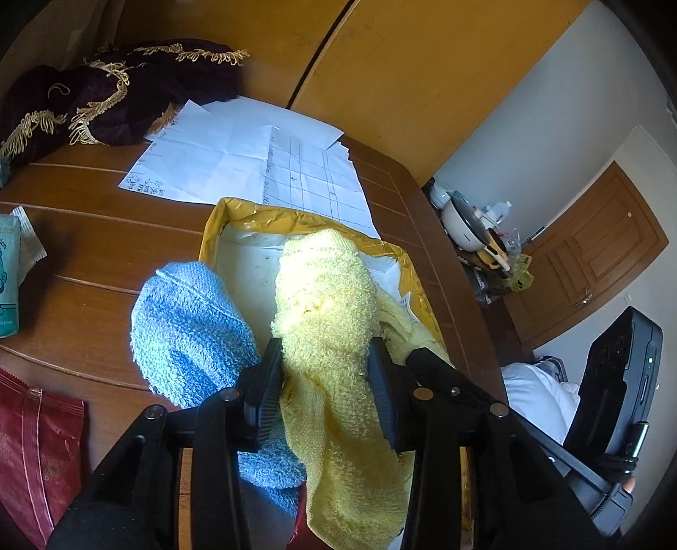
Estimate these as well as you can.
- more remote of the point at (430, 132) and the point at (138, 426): The point at (430, 132)
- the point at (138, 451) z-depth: 5 cm
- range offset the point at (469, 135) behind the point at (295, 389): 43 cm
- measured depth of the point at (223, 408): 7 cm
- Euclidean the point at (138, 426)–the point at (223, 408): 3 cm
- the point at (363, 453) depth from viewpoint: 8 cm
